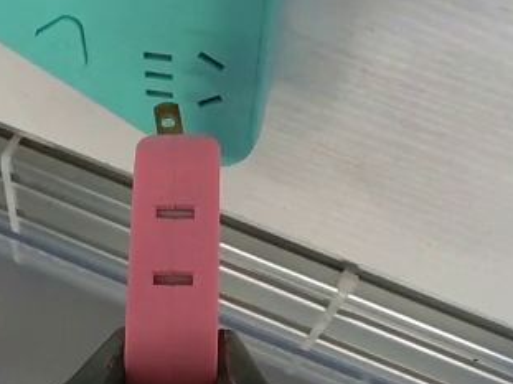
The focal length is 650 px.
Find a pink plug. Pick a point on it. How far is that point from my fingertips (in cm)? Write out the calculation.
Where the fingertips would meet: at (177, 343), depth ≈ 14.9 cm
Pink plug: at (175, 254), depth ≈ 11.7 cm
Forward = object depth − fingertip depth = 11.7 − 14.9 = -3.2 cm
Right of the fingertips ≈ 0.1 cm
Down from the fingertips ≈ -2.0 cm
Total distance = √(forward² + right² + down²) = √((-3.2)² + 0.1² + (-2.0)²) = 3.8 cm
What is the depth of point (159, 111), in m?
0.153
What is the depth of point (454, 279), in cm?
25.3
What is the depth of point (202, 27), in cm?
15.5
